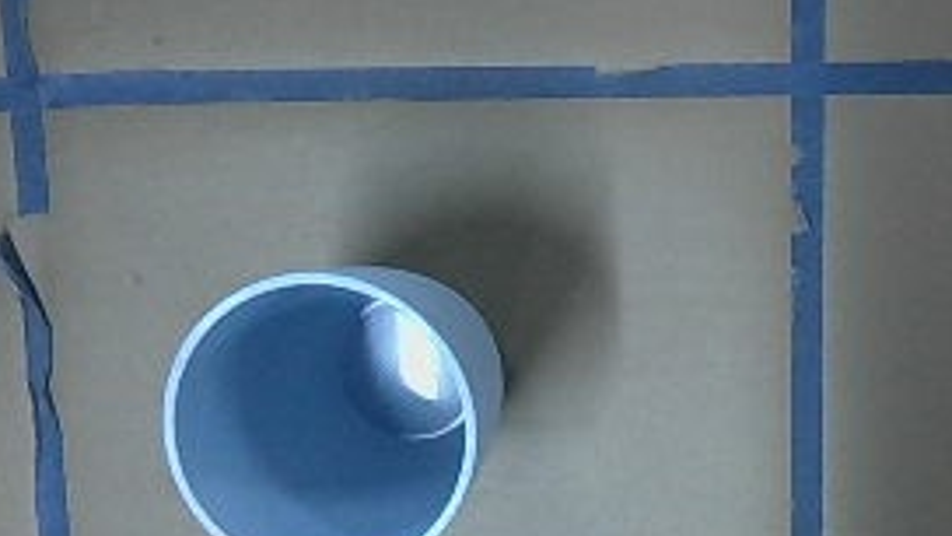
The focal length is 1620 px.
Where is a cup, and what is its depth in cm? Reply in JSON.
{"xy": [330, 397], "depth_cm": 49.7}
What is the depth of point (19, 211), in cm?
50.2
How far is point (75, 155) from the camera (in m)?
0.50
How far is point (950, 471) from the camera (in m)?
0.50
